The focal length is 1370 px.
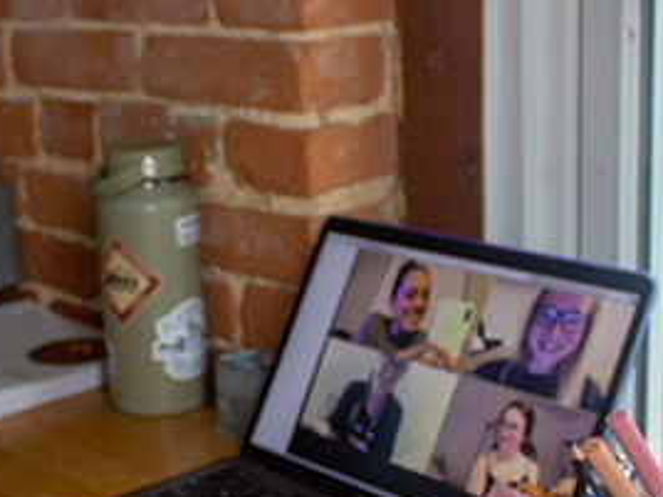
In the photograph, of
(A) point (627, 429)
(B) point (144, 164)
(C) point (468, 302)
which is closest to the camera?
(A) point (627, 429)

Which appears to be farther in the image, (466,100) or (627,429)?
(466,100)

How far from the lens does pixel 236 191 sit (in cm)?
146

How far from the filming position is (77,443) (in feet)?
4.53

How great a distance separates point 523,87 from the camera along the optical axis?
1.32 metres

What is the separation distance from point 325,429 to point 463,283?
0.19 metres

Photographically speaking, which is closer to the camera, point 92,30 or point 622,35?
point 622,35

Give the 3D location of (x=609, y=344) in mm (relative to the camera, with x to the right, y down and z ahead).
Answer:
(210, 73, 1085)

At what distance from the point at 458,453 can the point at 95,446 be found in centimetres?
41

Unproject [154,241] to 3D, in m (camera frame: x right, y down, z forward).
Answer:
(-0.18, -0.01, 1.41)

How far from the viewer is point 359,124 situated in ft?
4.61

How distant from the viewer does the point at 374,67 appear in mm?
1409

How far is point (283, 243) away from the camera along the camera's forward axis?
4.65ft

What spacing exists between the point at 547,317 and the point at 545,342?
2cm

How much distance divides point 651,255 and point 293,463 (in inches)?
14.9

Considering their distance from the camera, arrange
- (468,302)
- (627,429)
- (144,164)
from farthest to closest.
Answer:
(144,164), (468,302), (627,429)

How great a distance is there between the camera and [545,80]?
1321 millimetres

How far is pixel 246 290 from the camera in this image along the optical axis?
4.83 ft

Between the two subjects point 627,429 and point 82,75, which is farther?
point 82,75

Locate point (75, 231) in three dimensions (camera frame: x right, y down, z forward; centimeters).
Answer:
(-32, -2, 170)

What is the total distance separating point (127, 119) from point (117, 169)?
0.16 m

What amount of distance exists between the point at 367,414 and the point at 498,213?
10.3 inches

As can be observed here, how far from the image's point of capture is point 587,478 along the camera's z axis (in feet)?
3.02
